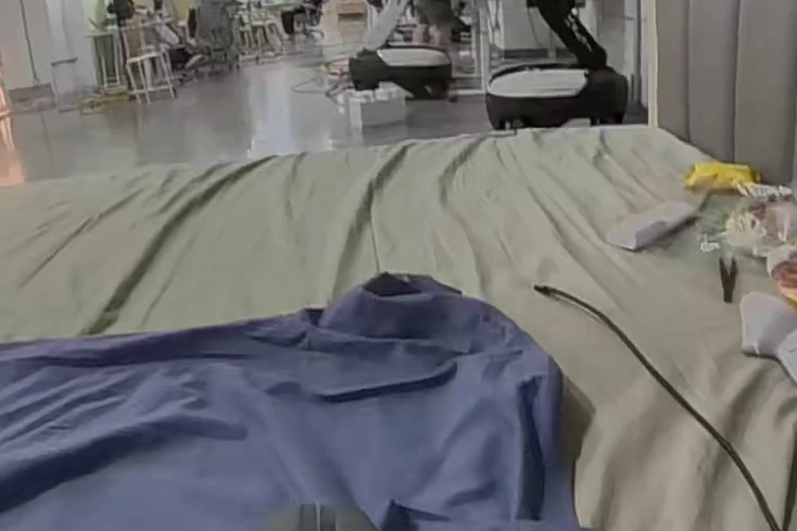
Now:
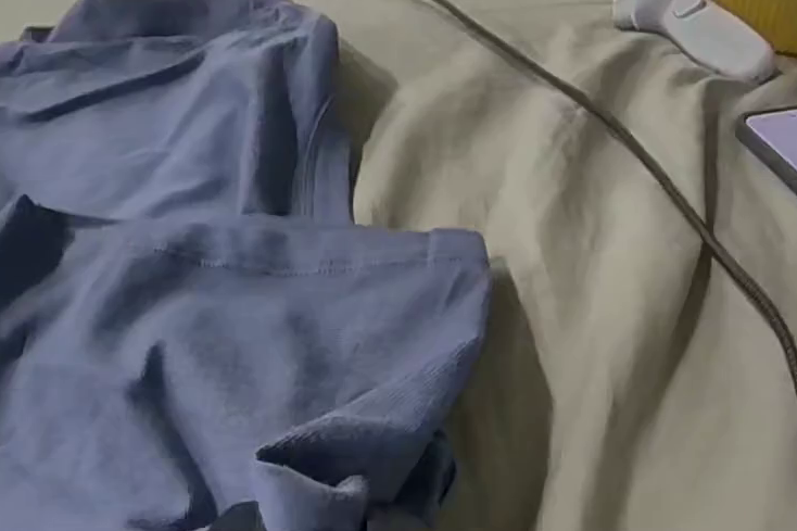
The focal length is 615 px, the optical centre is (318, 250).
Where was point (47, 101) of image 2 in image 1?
[335, 386]
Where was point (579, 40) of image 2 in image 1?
[717, 372]
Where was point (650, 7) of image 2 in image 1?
[770, 340]
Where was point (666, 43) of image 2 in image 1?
[777, 369]
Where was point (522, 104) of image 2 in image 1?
[677, 436]
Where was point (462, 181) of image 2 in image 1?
[640, 498]
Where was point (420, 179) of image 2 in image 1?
[616, 496]
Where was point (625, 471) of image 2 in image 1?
out of view
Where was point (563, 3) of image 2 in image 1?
[705, 328]
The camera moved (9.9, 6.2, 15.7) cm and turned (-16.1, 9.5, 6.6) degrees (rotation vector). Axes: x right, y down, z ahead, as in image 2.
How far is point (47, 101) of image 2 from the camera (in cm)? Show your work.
Match in image 1: (335, 386)
Lens distortion: too large to triangulate
Depth by eye ≈ 33.9 cm
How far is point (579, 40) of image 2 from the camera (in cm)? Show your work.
Match in image 1: (717, 372)
Lens distortion: too large to triangulate
Depth by eye ≈ 33.7 cm
